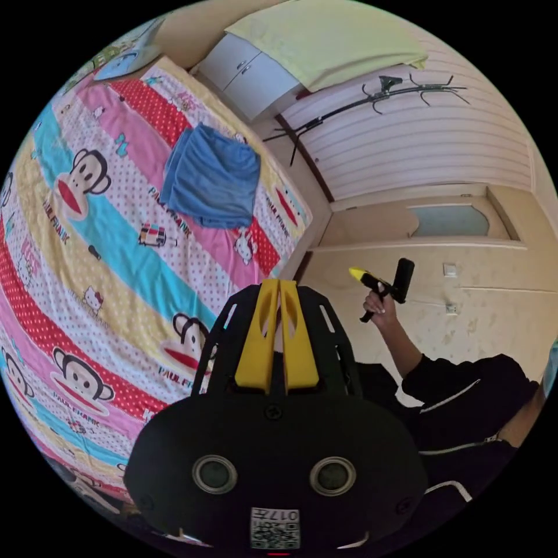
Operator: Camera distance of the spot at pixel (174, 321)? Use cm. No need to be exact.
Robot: About 31 centimeters
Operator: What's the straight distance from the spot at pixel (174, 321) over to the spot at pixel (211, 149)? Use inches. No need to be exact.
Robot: About 17 inches
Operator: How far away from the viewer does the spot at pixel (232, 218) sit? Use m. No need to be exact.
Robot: About 0.40 meters
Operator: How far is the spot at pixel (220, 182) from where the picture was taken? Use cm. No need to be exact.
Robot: About 36 centimeters
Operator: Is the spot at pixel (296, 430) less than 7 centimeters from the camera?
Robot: Yep
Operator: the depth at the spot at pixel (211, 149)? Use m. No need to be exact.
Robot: About 0.31 meters
